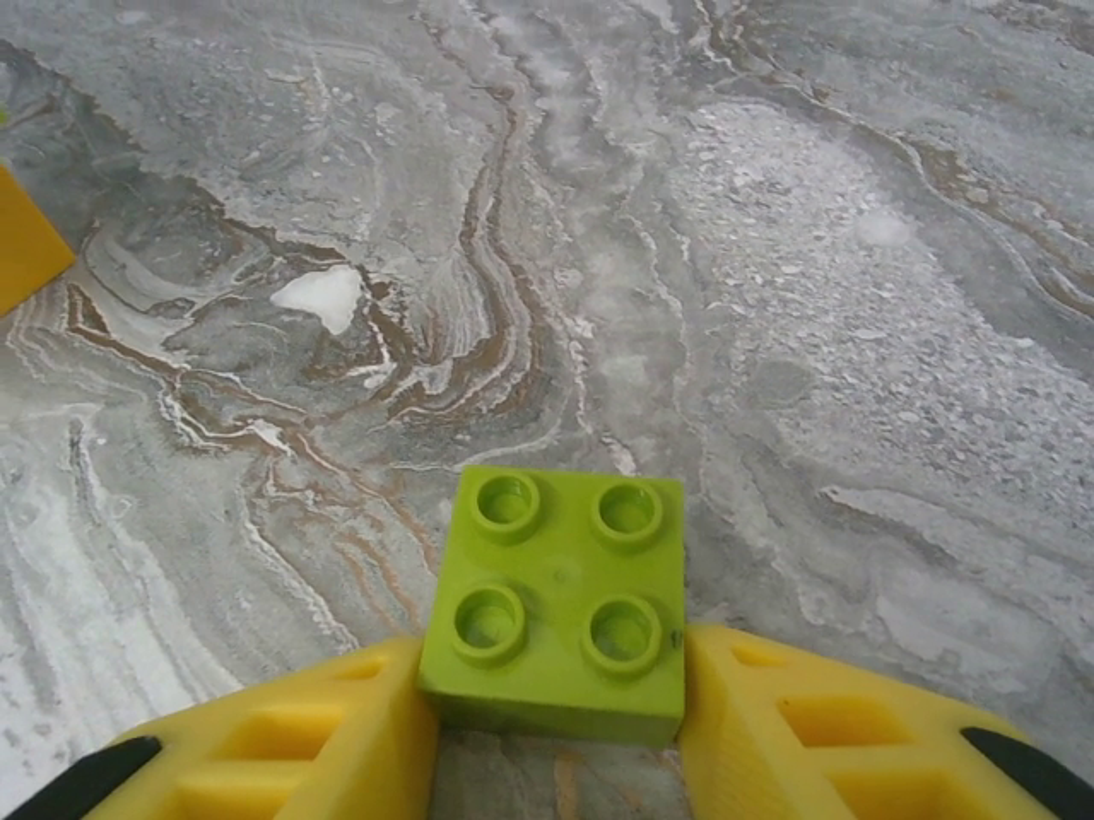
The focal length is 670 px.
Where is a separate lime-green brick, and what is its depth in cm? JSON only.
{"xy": [556, 624], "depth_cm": 8.1}
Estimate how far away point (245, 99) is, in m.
0.20
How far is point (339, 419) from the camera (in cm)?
12.6
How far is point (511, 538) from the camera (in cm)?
8.6
